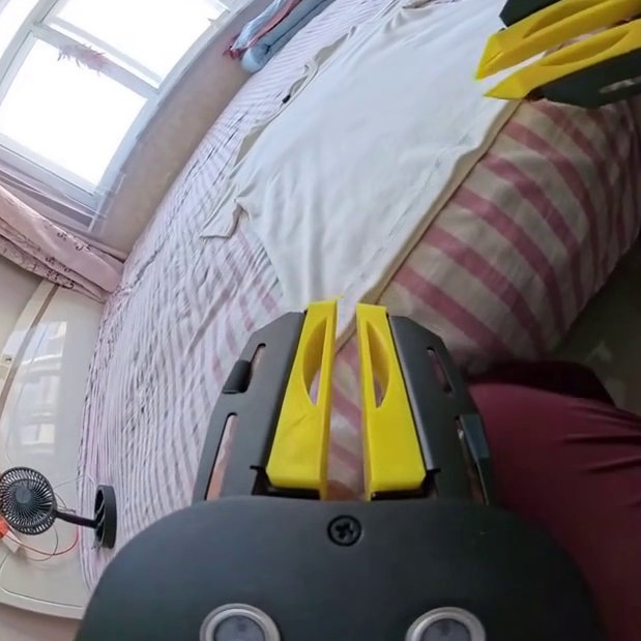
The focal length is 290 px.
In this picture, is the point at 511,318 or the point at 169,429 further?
the point at 169,429

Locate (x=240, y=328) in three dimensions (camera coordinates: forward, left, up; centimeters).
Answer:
(38.1, 10.6, -1.1)

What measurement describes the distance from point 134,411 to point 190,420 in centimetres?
43.0

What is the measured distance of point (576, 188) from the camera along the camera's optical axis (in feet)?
0.575

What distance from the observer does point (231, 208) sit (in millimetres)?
615

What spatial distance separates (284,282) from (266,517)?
290 millimetres

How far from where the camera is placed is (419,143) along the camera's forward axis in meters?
0.243

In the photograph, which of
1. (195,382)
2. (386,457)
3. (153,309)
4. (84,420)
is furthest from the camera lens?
(84,420)

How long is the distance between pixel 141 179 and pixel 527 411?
2.547 meters

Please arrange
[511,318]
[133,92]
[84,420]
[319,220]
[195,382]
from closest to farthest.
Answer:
[511,318] < [319,220] < [195,382] < [84,420] < [133,92]

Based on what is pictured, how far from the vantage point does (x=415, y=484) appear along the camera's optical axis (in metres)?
0.062

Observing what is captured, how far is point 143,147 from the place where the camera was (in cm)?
174.2

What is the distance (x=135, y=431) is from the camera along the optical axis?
630mm

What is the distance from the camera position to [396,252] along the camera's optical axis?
0.746ft

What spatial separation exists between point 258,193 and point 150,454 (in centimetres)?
54.4

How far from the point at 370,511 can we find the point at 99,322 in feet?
8.041

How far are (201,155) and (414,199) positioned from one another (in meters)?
1.553

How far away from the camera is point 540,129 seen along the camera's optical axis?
0.167 meters

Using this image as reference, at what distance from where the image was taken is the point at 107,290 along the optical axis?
191.7cm

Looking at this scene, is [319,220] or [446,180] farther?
[319,220]

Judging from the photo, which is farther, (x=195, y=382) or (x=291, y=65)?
(x=291, y=65)

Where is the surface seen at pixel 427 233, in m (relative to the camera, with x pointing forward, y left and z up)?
(0.216, -0.084, 0.068)

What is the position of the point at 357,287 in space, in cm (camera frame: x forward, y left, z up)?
(24.9, -3.2, 2.8)
